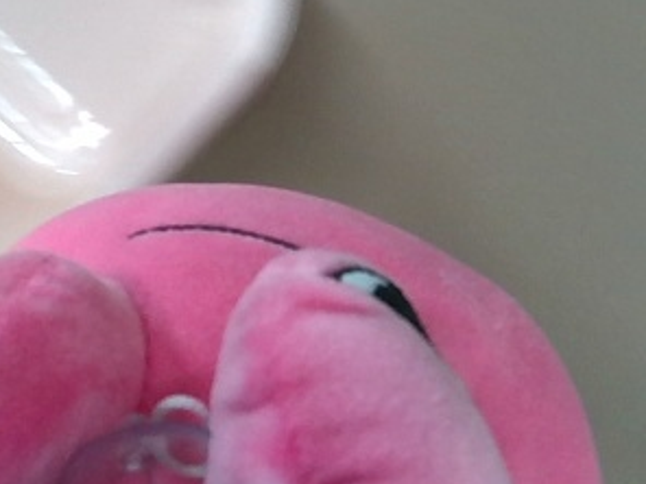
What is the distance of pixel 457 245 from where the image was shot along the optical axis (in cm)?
46.0

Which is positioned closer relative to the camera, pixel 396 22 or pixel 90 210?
pixel 90 210

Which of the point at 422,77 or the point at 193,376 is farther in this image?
the point at 422,77

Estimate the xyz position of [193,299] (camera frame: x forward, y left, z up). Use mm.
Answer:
(134, 21, -9)

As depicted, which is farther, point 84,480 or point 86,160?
point 86,160

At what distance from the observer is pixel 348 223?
0.538ft

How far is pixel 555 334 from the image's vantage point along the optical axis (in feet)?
1.549

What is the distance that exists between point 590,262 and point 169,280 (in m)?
0.359

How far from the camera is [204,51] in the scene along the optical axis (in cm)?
42.4

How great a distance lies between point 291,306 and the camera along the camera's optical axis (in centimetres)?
11.2

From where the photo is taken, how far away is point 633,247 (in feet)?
1.481

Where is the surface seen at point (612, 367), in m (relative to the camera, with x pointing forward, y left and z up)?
(0.475, -0.159, -0.070)

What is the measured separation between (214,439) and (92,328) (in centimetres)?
2.8

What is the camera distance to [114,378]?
12.1 cm

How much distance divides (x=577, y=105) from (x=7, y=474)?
1.238ft

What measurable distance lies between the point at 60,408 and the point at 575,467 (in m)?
0.096

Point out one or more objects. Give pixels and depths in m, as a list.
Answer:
- toy (219, 410): 0.107 m

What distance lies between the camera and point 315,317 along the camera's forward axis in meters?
0.111
